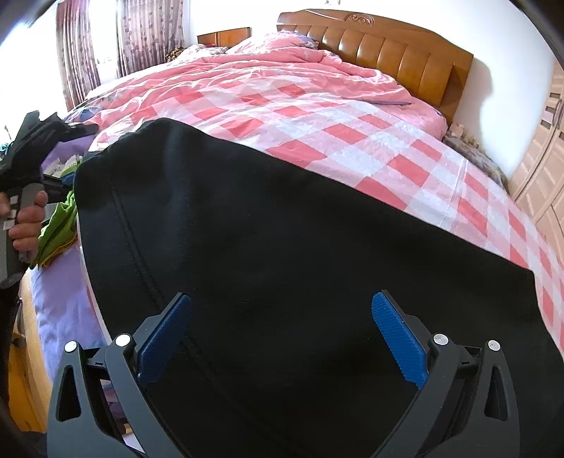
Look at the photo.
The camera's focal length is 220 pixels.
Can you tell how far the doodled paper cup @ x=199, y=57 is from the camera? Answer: doodled paper cup not visible
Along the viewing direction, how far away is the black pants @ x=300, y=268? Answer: 14.8 centimetres
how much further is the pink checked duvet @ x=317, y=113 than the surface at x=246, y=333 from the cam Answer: 23.1 centimetres
